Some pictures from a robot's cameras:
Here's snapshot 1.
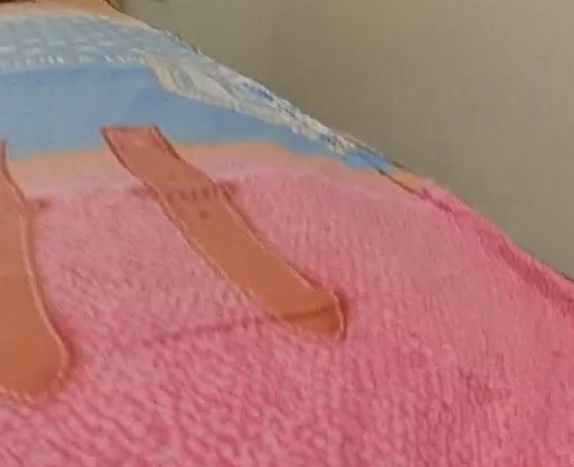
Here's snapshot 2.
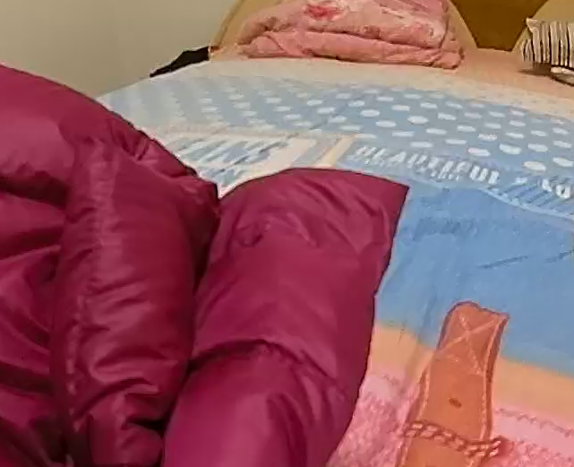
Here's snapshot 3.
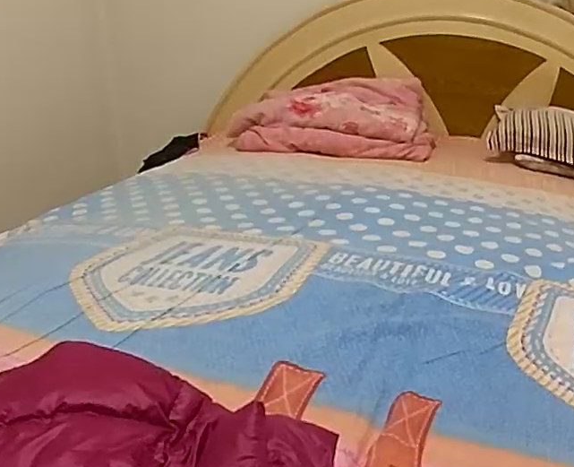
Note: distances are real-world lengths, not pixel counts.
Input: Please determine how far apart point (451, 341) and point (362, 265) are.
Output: The distance from point (451, 341) to point (362, 265) is 20.4 centimetres.
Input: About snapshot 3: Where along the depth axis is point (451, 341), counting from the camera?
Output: The distance between the lens and point (451, 341) is 52.6 centimetres.
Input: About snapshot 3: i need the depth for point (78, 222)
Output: Point (78, 222) appears at a camera distance of 93.0 centimetres.
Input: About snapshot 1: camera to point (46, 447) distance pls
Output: Point (46, 447) sits 14.3 centimetres from the camera.
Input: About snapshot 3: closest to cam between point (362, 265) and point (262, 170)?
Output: Of point (362, 265) and point (262, 170), the lower depth value goes to point (362, 265).
